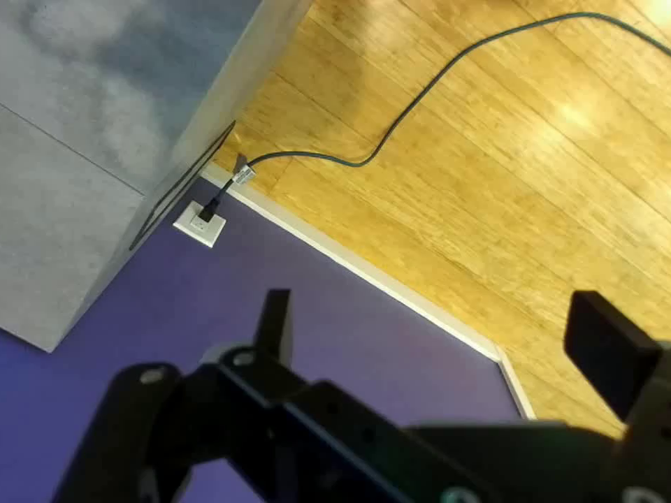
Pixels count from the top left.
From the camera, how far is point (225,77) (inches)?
19.5in.

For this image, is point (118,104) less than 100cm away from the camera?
Yep.

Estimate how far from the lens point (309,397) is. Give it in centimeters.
9.4cm.

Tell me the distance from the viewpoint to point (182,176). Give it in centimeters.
76.2cm.

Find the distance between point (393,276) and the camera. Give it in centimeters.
148.9cm.

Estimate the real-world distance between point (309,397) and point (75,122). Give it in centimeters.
44.5cm.

